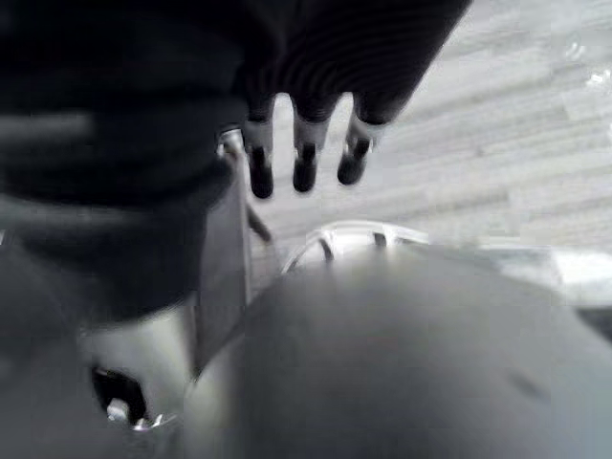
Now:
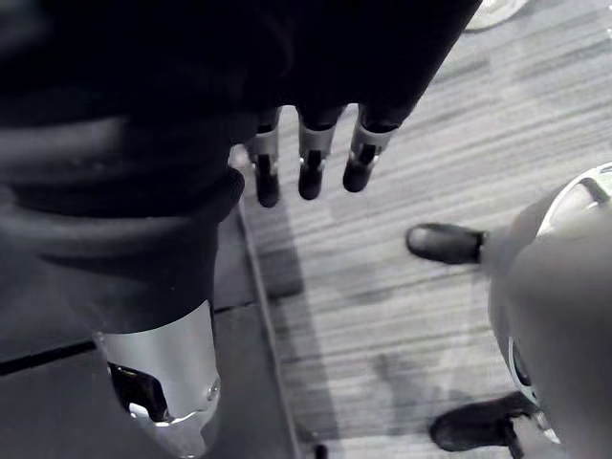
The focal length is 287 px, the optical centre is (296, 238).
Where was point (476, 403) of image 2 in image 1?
out of view
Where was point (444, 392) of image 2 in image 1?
out of view
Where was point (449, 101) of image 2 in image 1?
[467, 250]
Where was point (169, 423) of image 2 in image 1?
on the gripper
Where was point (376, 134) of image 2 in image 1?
on the gripper
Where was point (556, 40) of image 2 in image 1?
[575, 211]
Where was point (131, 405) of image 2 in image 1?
on the gripper
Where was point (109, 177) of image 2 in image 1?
on the gripper
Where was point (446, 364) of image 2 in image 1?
out of view
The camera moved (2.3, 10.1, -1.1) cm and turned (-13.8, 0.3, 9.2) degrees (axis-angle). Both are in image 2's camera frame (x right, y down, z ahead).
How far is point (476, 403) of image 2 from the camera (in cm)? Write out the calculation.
Same point in image 1: out of view, so can't triangulate
Depth ≈ 50.8 cm
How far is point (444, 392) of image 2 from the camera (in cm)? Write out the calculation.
Same point in image 1: out of view, so can't triangulate
Depth ≈ 52.5 cm
